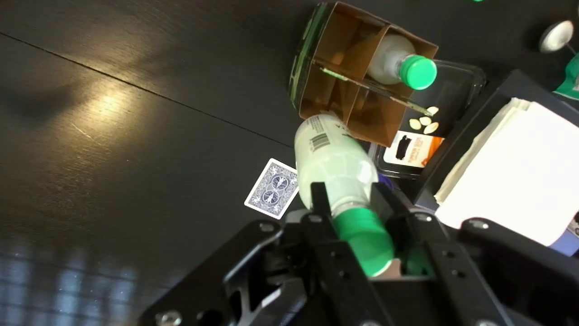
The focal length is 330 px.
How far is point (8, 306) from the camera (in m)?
0.561
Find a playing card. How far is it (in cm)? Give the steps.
Location: (274, 190)
Edges: (257, 179), (292, 200)
Size in pixels = sqrt((292 - 257)^2 + (200 - 179)^2) = 41 px
Actual size ≈ 6.3 cm
Depth = focal length * actual size / size in pixels = 330 * 6.3 / 41 = 50.7 cm
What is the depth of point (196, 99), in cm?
43.1
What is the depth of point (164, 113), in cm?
43.6
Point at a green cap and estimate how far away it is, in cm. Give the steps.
Location: (358, 225)
Edges: (347, 210), (387, 267)
Size in pixels = sqrt((387 - 347)^2 + (267 - 210)^2) = 70 px
Actual size ≈ 2.8 cm
Depth = focal length * actual size / size in pixels = 330 * 2.8 / 70 = 13.2 cm
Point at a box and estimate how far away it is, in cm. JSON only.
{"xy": [332, 87], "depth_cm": 40.4}
